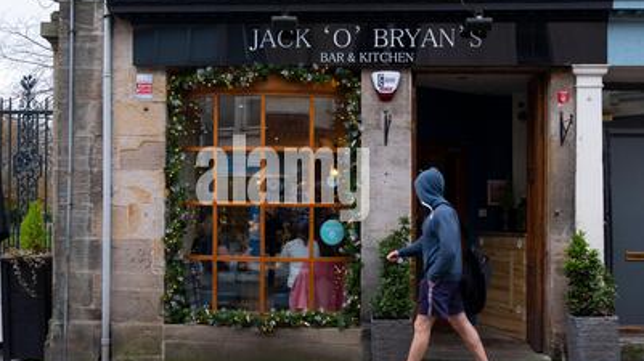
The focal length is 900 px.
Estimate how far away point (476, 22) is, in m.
8.891
